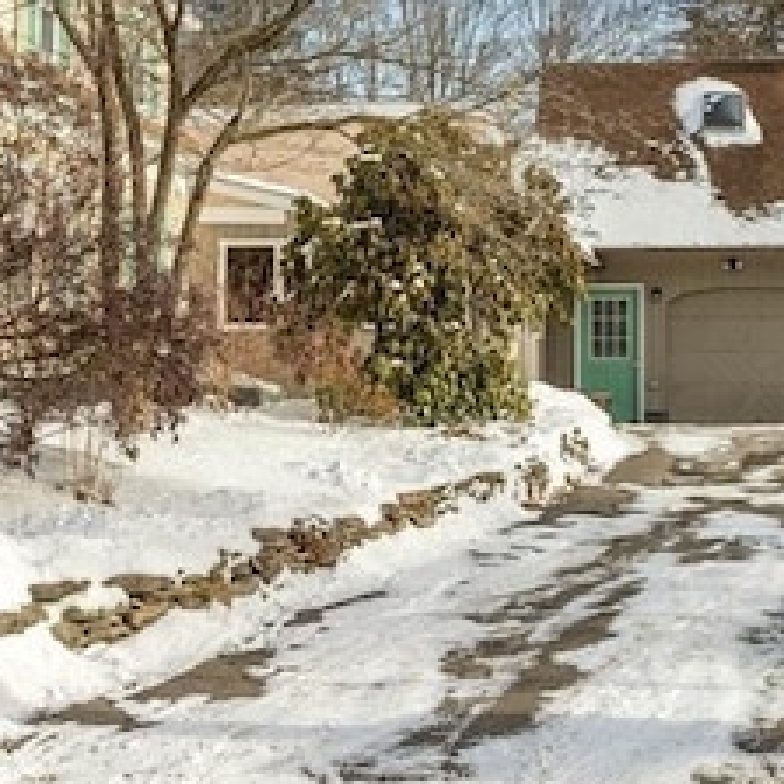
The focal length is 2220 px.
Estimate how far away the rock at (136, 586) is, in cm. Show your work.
Opposite edges: (106, 583), (173, 589)
Physical size ≈ 36.9 cm
Size in pixels = √((173 - 106)² + (589 - 583)²) = 67 px
Distance = focal length × physical size / size in pixels = 2220 × 36.9 / 67 = 1222.7 cm
